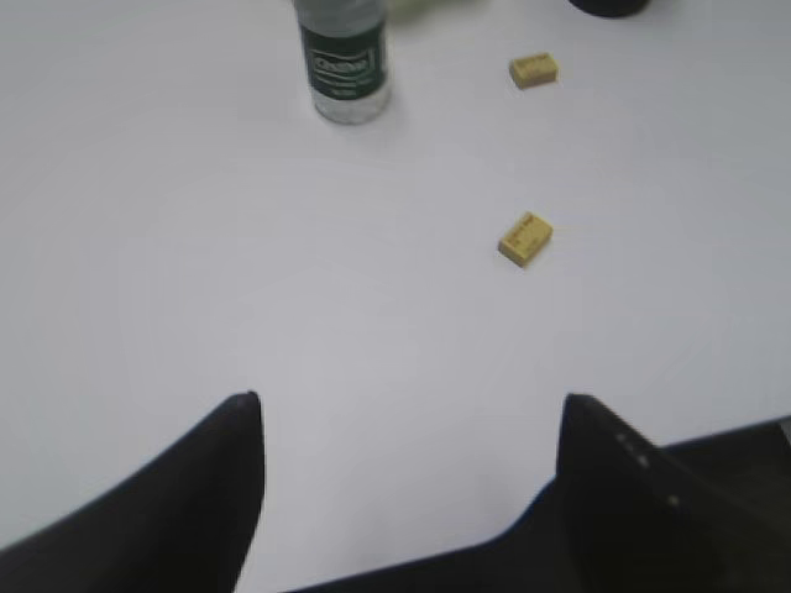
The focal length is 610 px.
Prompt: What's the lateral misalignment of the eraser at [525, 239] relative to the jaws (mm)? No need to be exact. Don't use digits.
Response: Seventy-four millimetres to the right.

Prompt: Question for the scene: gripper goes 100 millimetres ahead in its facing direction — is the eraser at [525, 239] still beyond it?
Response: Yes.

